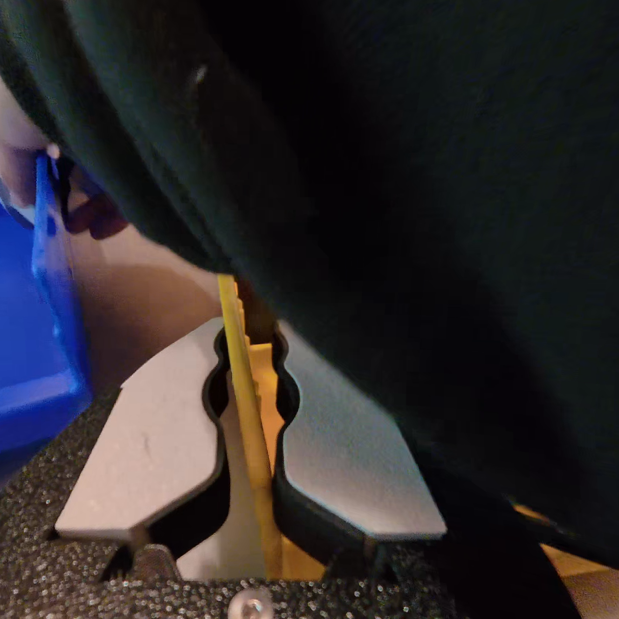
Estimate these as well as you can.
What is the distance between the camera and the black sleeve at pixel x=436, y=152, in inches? 1.4 inches.
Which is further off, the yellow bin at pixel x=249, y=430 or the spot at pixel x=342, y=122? The yellow bin at pixel x=249, y=430 is further.
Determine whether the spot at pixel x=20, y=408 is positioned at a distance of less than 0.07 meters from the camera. No
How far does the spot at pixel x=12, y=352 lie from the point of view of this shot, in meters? About 0.209 meters from the camera.
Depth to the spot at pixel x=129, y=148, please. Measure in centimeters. It's about 6.6 centimeters away.
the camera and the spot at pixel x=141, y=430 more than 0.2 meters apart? No
